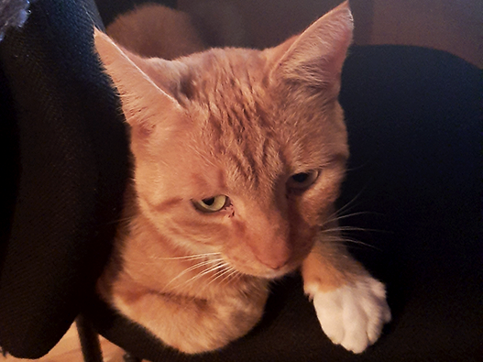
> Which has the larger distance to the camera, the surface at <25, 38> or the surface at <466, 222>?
The surface at <466, 222>.
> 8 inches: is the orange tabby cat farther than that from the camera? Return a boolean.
True
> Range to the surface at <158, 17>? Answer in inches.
Approximately 21.2 inches.
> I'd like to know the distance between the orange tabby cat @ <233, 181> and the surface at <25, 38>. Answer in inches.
Approximately 5.4 inches.
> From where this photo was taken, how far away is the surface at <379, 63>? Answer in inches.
Approximately 21.9 inches.
